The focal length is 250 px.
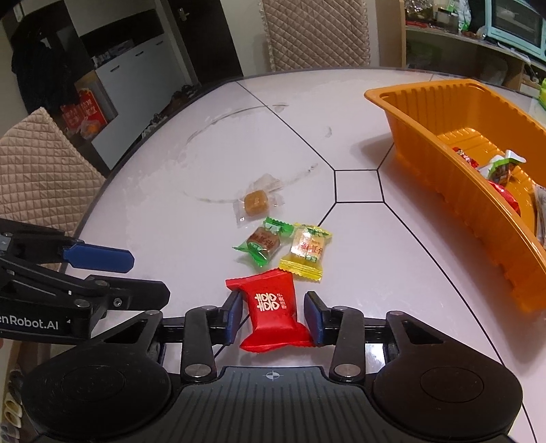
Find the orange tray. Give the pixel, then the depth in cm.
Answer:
(444, 177), 17.7 cm

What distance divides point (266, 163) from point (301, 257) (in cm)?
13.9

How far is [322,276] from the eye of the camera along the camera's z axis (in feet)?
0.617

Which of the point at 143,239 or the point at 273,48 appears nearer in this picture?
the point at 143,239

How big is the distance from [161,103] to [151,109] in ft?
0.624

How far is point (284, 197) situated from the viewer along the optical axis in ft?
0.800

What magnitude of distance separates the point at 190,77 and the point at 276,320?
10.783 ft

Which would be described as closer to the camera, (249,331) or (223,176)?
(249,331)

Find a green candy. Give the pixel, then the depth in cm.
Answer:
(263,244), 19.6 cm

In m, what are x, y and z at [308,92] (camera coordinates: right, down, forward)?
(0.060, -0.241, 0.379)

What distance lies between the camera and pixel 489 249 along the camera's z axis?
0.155 metres

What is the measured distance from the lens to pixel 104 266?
159 millimetres

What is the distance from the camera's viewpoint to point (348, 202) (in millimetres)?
224

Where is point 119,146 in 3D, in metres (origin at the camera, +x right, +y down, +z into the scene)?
(-1.324, -0.771, 1.821)

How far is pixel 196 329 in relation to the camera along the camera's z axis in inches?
3.08

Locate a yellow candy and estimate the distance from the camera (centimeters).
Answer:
(305, 252), 18.7 centimeters

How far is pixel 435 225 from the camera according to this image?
0.190 metres

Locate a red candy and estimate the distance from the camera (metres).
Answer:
[271, 317], 0.131 metres

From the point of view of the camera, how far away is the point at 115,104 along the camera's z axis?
1675 millimetres

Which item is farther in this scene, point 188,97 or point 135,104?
point 188,97

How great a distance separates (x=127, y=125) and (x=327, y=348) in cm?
241.2
